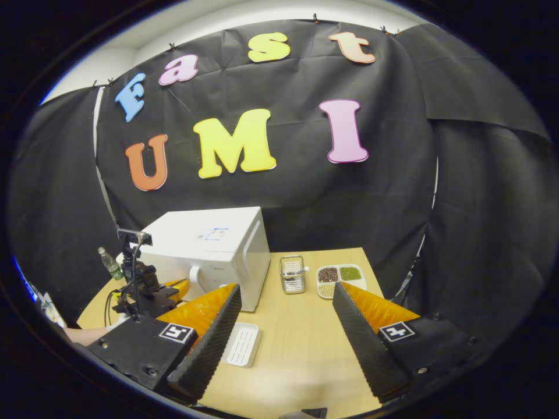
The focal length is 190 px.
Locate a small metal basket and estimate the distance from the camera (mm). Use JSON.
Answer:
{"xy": [293, 274], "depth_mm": 568}

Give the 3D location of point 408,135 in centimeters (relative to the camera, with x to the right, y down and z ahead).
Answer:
(56.6, -37.3, 61.8)

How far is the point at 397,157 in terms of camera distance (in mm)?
672

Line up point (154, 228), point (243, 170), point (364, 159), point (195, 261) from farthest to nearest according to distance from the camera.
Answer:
point (243, 170) > point (364, 159) > point (154, 228) > point (195, 261)

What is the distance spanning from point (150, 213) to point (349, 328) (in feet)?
3.691

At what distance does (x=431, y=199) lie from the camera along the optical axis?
70.5 centimetres

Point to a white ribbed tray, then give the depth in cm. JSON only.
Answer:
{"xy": [243, 344], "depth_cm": 34.9}

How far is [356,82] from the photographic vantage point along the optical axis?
569 millimetres

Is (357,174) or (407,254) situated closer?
(357,174)

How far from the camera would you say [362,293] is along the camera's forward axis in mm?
114

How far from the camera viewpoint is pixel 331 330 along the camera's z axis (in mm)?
389

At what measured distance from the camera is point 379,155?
0.685 metres

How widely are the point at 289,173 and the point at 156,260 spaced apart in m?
0.617

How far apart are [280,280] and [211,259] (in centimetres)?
28.0

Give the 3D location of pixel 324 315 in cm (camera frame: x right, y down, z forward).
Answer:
(13.0, 34.5, 44.6)

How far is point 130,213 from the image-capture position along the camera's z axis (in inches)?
35.30

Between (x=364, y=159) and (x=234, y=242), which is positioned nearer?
(x=234, y=242)

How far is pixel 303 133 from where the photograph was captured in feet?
2.306

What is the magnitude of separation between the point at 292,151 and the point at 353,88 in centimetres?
43.3
